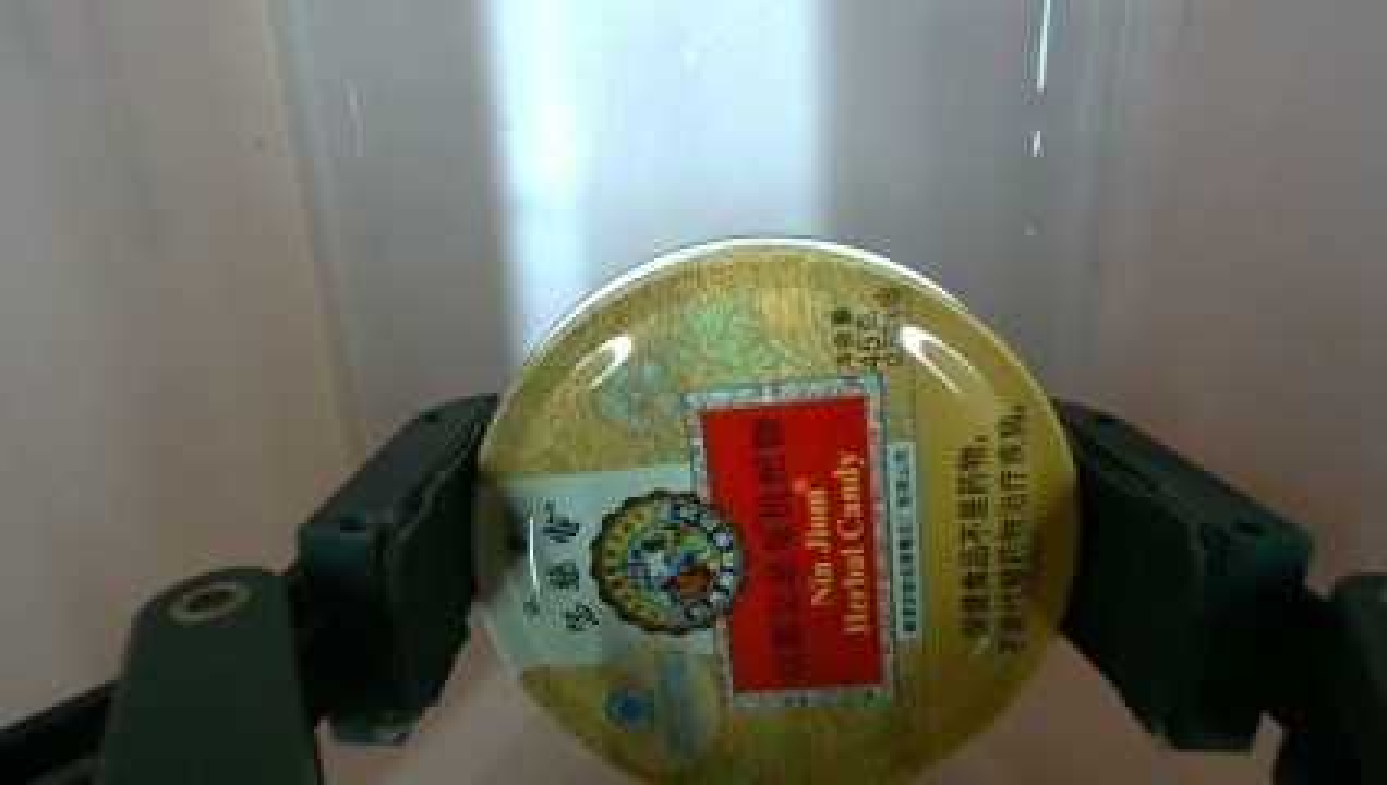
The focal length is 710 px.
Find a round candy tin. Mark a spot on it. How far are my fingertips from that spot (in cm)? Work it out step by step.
Where the fingertips would meet: at (748, 433), depth ~ 11.2 cm
Round candy tin: at (776, 564), depth ~ 7.2 cm
Ahead = object depth - fingertip depth = 7.2 - 11.2 = -4.0 cm
Right of the fingertips ~ 0.0 cm
Down from the fingertips ~ 1.1 cm
Distance = sqrt(ahead**2 + right**2 + down**2) = sqrt((-4.0)**2 + 0.0**2 + 1.1**2) = 4.1 cm
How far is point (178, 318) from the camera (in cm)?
13.6
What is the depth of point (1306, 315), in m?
0.126
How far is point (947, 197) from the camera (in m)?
0.123
